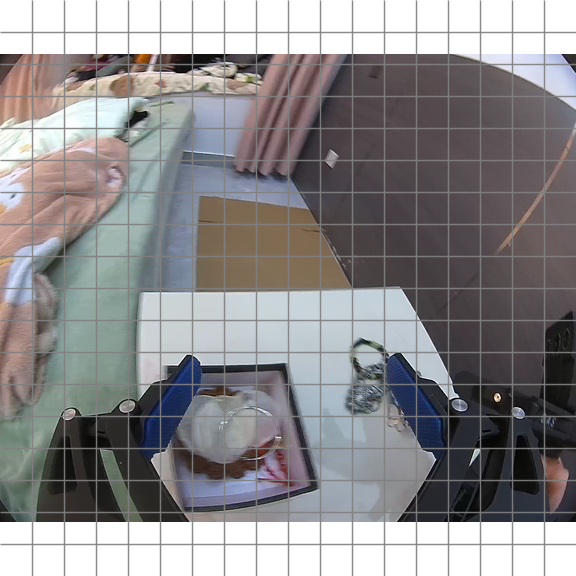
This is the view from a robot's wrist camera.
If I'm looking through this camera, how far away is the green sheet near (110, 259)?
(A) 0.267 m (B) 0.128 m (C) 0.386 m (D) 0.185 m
(A) 0.267 m
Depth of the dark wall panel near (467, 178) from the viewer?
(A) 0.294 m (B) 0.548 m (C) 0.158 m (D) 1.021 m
(B) 0.548 m
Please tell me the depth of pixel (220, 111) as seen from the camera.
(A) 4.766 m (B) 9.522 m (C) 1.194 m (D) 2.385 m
(C) 1.194 m
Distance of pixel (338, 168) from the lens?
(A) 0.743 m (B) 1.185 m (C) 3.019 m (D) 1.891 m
(B) 1.185 m
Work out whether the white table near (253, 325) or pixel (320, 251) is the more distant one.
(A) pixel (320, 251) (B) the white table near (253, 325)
(A) pixel (320, 251)
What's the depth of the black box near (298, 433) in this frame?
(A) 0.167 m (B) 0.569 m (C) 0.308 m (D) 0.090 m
(A) 0.167 m
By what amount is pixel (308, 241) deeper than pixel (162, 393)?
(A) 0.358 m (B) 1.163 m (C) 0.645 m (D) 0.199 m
(B) 1.163 m
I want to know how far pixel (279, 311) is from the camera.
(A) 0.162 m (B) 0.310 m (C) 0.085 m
(B) 0.310 m
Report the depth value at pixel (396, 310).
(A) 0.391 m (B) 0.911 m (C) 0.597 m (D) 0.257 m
(A) 0.391 m
